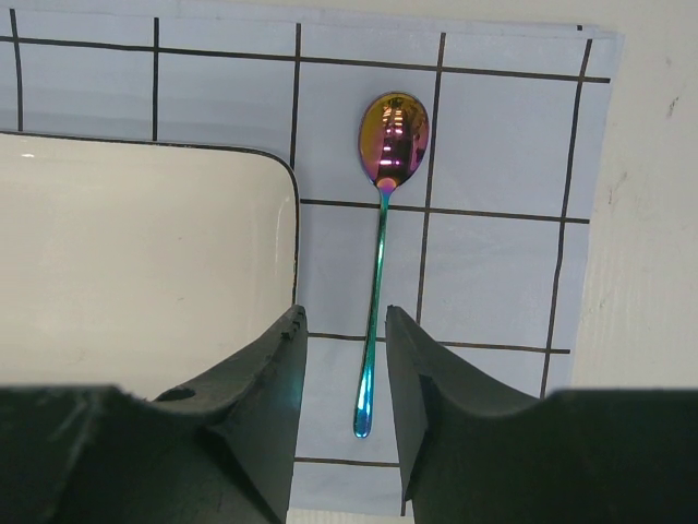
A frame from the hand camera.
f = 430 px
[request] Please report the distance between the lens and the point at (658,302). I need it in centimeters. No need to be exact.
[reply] 26 cm
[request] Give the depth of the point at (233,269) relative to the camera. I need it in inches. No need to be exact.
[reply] 10 in
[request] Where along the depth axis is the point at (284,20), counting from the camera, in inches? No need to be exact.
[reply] 10 in
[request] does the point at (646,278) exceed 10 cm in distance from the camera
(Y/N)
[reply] Y
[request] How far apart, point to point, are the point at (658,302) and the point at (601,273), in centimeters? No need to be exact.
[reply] 4 cm
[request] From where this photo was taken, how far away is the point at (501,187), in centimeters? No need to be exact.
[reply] 25 cm
